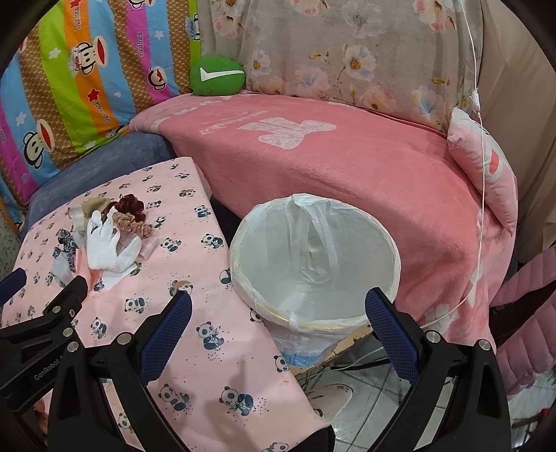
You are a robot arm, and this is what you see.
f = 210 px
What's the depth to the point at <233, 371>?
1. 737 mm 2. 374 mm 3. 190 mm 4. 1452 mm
3
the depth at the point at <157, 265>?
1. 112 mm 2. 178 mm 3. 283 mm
3
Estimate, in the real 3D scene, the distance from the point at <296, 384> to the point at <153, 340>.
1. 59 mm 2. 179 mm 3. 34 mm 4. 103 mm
2
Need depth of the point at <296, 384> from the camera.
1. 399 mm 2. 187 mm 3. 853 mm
2
